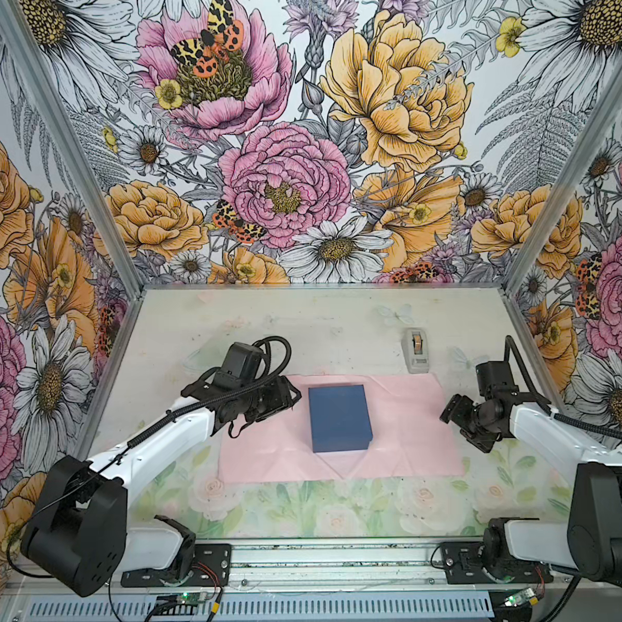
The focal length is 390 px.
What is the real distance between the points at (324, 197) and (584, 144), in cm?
62.4
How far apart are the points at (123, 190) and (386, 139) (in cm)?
68.4
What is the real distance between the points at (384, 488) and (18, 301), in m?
0.837
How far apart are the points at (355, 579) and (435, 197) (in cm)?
91.5
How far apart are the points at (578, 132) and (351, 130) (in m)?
0.537
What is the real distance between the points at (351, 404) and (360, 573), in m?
0.327
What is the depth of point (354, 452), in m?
0.900
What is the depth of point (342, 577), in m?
0.749
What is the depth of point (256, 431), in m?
0.927
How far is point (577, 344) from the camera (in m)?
0.990
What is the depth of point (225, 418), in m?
0.621
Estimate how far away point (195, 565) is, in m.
0.744
